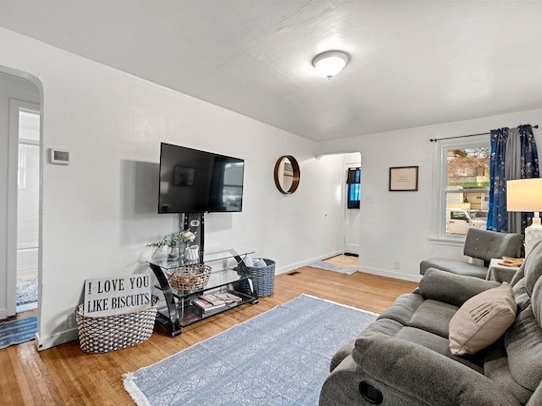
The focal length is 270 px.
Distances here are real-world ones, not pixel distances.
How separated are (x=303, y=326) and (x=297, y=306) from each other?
0.47 metres

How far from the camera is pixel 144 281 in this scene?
7.88 ft

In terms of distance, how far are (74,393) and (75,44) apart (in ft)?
7.96

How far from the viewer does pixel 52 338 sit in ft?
6.81

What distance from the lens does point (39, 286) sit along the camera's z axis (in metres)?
2.05

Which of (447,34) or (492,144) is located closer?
(447,34)

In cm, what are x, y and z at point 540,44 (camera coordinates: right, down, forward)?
(191, -113, 201)

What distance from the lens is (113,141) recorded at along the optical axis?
7.87 ft

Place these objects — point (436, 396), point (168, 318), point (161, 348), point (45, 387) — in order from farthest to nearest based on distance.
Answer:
1. point (168, 318)
2. point (161, 348)
3. point (45, 387)
4. point (436, 396)

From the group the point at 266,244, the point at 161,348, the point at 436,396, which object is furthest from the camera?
the point at 266,244

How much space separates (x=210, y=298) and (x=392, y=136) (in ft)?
12.0

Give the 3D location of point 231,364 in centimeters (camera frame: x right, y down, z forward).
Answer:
(-29, 117, 195)

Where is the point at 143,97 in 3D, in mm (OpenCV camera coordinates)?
(-1252, -1034, 2603)

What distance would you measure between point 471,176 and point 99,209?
463 cm

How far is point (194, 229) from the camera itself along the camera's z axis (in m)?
3.00

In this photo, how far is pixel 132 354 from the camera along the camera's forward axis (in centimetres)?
205

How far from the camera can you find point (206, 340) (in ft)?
7.43

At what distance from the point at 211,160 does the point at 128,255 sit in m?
1.26

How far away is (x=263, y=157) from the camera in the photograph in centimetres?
403

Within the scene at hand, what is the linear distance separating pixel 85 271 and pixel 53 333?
502 mm

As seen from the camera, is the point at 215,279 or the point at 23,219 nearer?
the point at 215,279

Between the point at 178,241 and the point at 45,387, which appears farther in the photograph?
the point at 178,241

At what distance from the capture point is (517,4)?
5.28 ft
